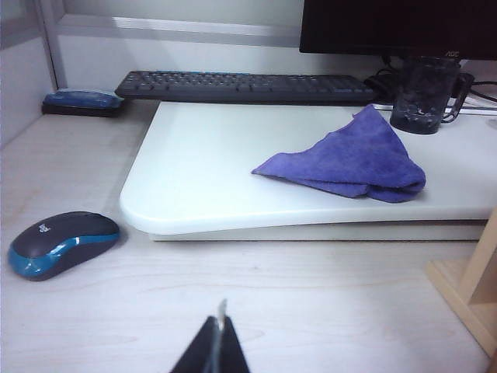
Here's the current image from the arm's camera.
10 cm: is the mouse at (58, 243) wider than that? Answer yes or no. no
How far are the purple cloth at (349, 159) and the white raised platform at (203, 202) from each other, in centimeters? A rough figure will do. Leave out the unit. 16
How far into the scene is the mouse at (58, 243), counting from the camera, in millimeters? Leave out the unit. 310
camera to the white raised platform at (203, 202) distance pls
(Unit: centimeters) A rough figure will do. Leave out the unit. 34
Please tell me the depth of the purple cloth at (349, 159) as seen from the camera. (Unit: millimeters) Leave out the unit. 370
